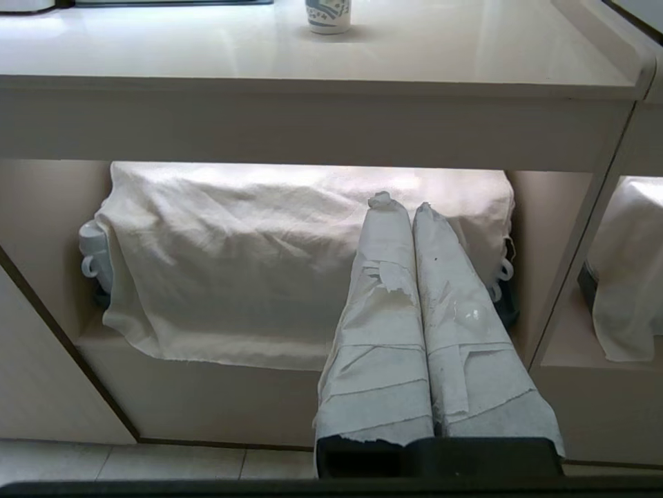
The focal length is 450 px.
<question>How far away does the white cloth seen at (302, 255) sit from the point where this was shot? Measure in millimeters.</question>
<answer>774 mm</answer>
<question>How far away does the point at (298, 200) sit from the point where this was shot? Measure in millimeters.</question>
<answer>806 mm</answer>
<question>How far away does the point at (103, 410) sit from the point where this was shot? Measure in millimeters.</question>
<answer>991 mm</answer>
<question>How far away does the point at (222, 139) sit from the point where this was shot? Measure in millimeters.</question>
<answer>521 mm</answer>
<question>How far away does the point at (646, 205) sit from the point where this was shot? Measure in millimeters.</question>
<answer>686 mm</answer>
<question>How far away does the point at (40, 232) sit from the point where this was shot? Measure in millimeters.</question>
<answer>759 mm</answer>
